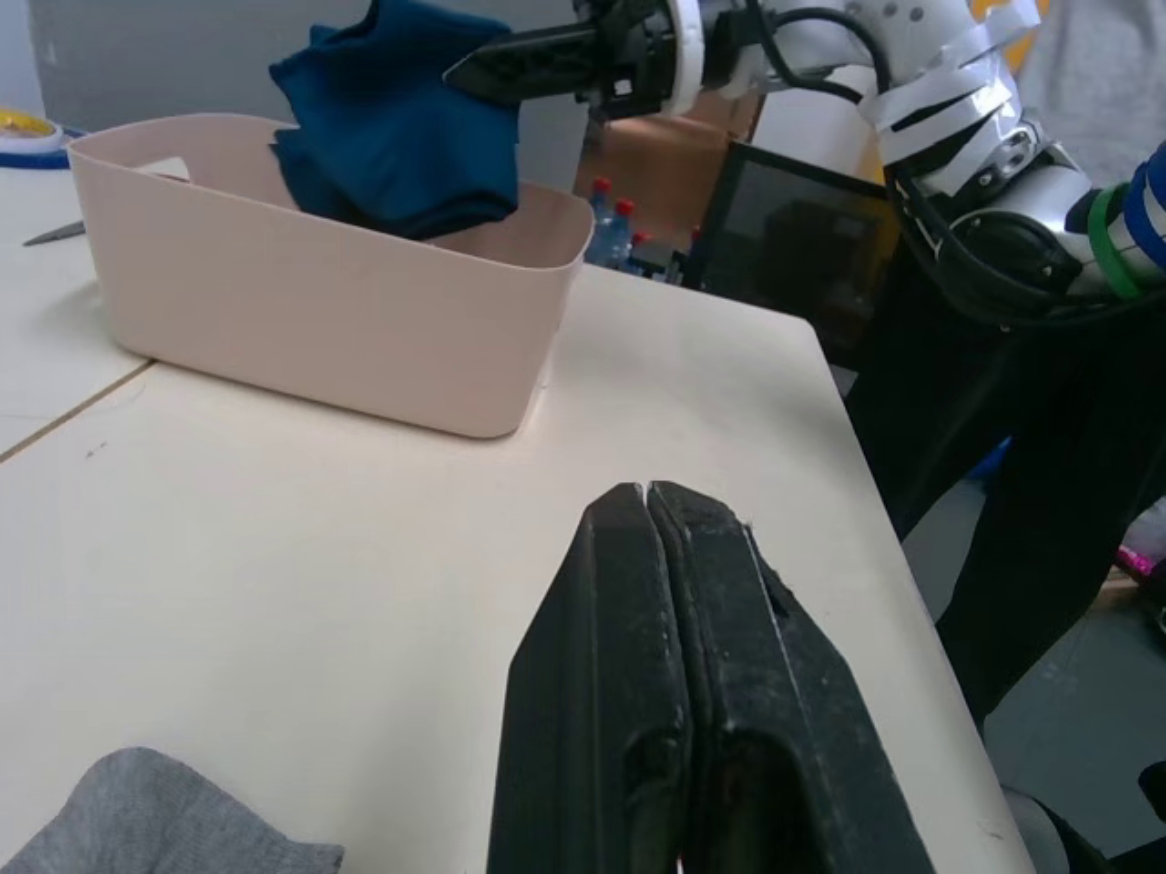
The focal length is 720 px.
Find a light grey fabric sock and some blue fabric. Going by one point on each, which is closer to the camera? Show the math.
Light grey fabric sock: at (139, 814), depth ~ 18.1 cm
Blue fabric: at (394, 153), depth ~ 37.3 cm
Depths: 18.1 < 37.3
Answer: light grey fabric sock
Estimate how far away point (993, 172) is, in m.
0.355
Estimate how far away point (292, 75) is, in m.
0.369
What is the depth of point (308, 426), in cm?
36.0
